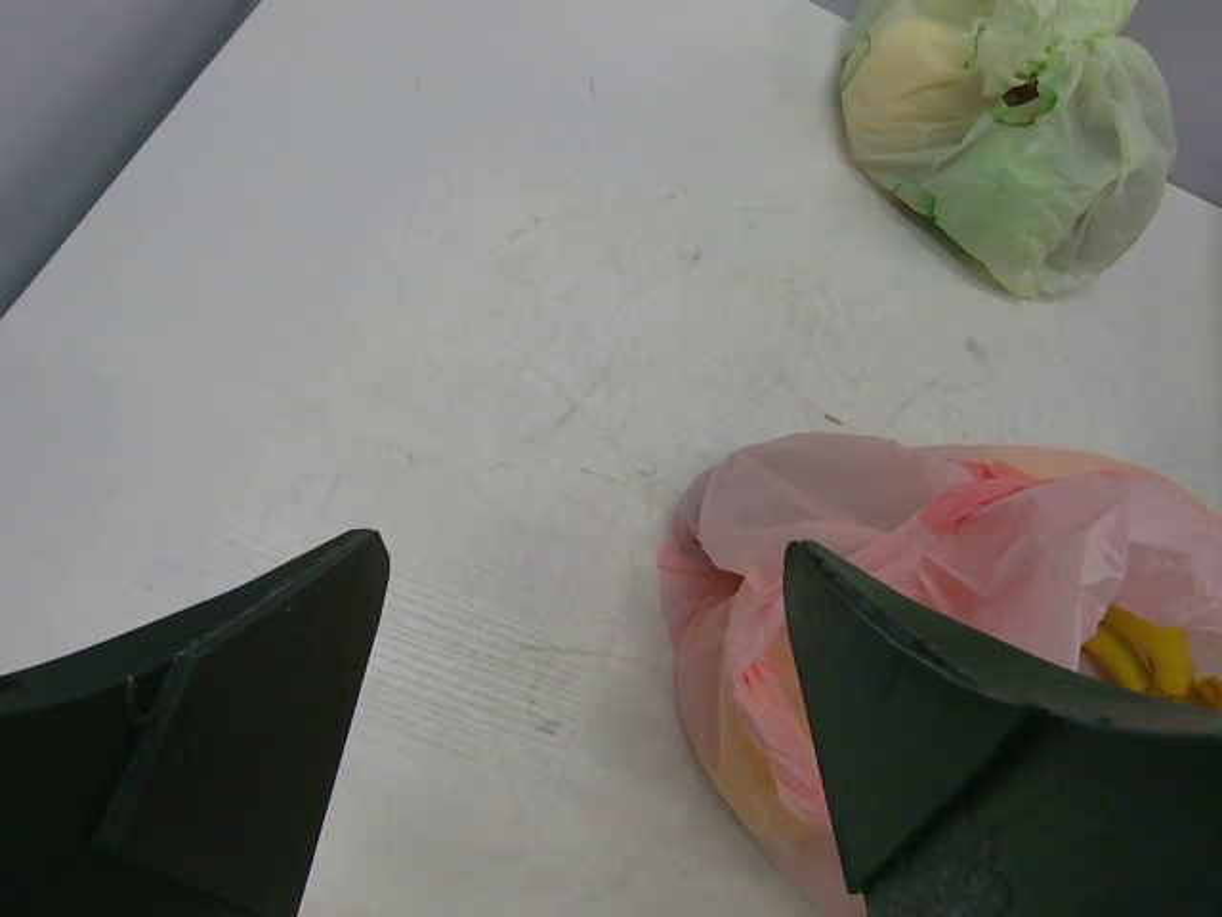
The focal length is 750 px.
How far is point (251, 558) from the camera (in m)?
0.314
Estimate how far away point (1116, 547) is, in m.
0.164
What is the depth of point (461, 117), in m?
0.430
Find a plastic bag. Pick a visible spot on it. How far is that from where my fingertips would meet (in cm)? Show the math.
Where the fingertips would meet: at (581, 554), depth ≈ 14.9 cm
Plastic bag: at (1016, 123), depth ≈ 44.4 cm
Ahead = object depth - fingertip depth = 44.4 - 14.9 = 29.5 cm
Right of the fingertips ≈ 25.0 cm
Down from the fingertips ≈ -22.3 cm
Distance = √(ahead² + right² + down²) = √(29.5² + 25.0² + (-22.3)²) = 44.6 cm
